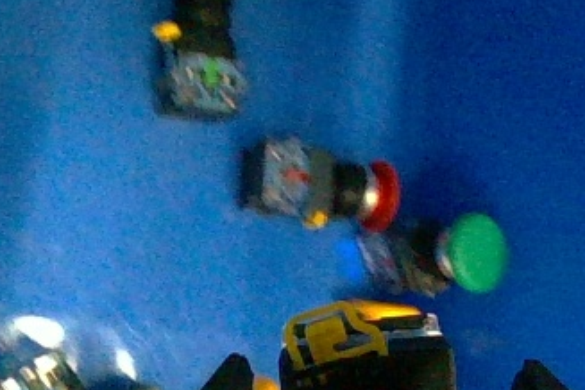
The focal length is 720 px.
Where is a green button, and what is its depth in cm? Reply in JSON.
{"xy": [476, 249], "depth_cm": 34.1}
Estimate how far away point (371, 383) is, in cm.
10.4
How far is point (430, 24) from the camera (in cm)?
42.6
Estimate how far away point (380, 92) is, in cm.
40.5
